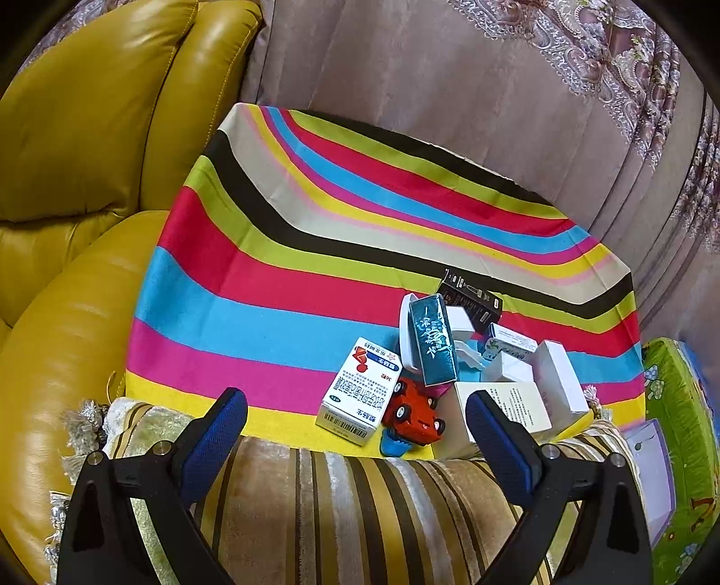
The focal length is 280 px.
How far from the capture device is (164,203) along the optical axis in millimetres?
314

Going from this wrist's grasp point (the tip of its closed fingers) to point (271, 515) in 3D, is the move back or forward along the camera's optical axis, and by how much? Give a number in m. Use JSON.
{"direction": "back", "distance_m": 0.032}

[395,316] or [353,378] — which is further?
[395,316]

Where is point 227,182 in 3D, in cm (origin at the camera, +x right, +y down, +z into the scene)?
(-14.6, -14.6, 26.9)

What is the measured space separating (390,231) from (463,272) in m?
0.14

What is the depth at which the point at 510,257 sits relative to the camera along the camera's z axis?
1.774ft

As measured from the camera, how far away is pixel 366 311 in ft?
0.98

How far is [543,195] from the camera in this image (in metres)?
0.61

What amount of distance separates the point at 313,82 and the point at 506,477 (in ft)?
2.22

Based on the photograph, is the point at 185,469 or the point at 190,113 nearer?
the point at 185,469

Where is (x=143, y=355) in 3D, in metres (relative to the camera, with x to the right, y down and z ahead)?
(-0.170, 0.036, 0.173)

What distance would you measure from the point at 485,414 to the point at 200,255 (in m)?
0.27

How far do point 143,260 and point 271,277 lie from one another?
0.15 meters

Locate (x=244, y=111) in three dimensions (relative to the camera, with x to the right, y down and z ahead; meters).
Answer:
(-0.147, -0.263, 0.274)

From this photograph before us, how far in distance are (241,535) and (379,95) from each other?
0.70m

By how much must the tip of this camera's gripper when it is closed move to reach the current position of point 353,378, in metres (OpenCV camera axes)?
(-0.001, 0.012, 0.057)

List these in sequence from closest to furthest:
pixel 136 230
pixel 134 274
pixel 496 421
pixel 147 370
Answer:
1. pixel 496 421
2. pixel 147 370
3. pixel 134 274
4. pixel 136 230

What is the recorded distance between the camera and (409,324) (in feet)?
0.71

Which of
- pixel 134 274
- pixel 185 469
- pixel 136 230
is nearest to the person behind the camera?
pixel 185 469

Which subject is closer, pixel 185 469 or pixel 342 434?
pixel 185 469

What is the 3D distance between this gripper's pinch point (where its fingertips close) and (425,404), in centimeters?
9.0

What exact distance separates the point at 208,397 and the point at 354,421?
11.4 cm

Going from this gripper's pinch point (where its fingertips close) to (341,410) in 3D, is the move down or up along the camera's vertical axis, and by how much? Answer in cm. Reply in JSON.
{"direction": "down", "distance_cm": 2.9}

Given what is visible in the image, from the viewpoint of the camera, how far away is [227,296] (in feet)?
0.83

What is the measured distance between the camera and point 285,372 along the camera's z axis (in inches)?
8.72

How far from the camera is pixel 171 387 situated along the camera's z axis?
17.7cm

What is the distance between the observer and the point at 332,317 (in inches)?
11.00
